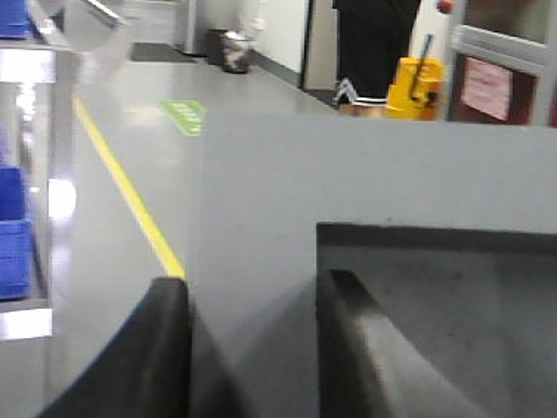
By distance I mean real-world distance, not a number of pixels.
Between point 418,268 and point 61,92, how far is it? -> Roughly 46.9 in.
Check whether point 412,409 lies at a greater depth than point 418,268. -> No.
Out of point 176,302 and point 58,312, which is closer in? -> Point 176,302.
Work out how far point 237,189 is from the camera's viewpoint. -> Roughly 4.9 in.
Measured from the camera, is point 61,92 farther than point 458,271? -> Yes.
